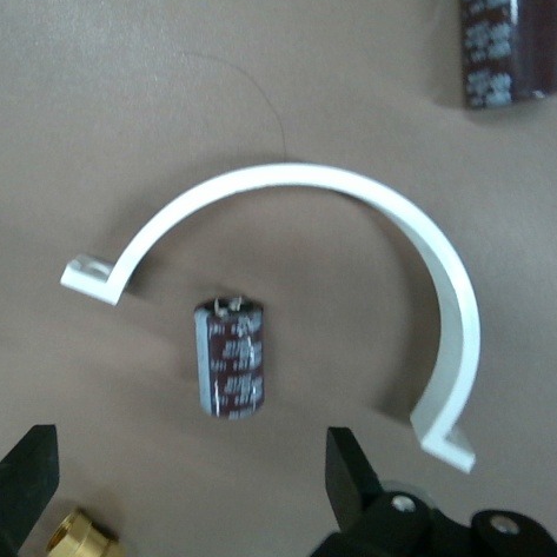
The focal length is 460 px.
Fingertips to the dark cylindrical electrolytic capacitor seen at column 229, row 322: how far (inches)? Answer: 2.1 inches.
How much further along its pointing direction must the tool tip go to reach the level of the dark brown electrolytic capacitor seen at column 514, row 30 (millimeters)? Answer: 5 millimeters.
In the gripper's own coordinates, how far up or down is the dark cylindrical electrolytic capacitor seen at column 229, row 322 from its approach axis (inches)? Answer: Up by 1.7 inches.
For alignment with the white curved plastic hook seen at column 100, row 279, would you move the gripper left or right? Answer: Left.
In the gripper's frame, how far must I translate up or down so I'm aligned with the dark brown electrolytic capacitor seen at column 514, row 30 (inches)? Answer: Up by 5.8 inches.
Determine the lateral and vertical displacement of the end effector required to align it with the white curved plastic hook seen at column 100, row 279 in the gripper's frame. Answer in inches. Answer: Left by 1.5 inches / up by 2.4 inches.
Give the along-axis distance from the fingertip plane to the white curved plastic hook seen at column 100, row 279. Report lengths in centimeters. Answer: 2.9 centimeters.
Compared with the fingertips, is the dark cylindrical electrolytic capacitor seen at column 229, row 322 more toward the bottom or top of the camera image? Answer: Top.
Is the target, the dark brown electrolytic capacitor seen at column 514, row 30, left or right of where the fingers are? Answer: Right.
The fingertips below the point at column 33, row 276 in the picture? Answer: Yes.
